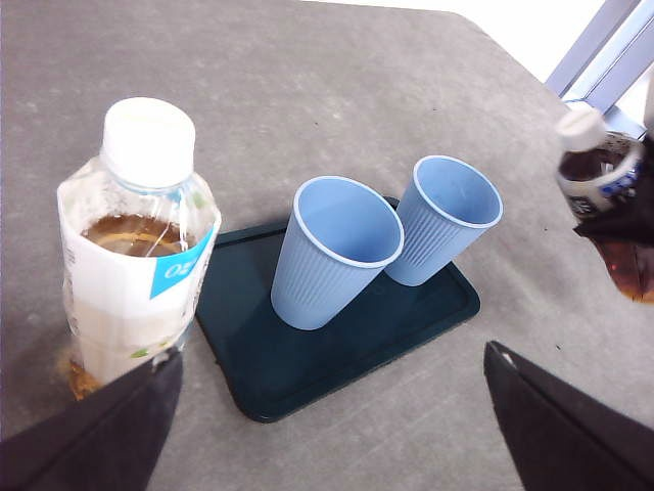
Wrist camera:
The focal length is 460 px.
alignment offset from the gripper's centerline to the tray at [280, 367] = left 4.2 cm and down 13.9 cm
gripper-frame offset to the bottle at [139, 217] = left 7.5 cm, up 1.9 cm and forward 6.5 cm
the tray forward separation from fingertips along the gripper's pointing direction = 19.3 cm
